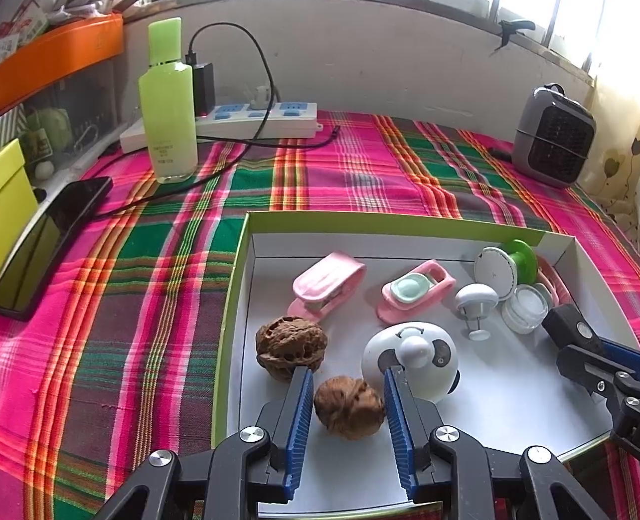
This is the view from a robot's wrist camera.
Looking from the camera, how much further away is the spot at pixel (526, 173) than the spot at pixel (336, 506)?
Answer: 24.9 centimetres
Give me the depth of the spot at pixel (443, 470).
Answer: 6.0 centimetres
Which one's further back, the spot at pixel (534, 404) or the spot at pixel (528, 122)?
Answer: the spot at pixel (528, 122)
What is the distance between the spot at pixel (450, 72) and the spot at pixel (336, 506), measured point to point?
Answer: 61.5 centimetres
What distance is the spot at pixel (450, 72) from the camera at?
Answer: 45.0 centimetres
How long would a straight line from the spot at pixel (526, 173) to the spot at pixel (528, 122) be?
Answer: 7.3 centimetres
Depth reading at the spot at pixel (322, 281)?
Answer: 14.7 centimetres
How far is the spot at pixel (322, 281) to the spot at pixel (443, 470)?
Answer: 10.2 centimetres
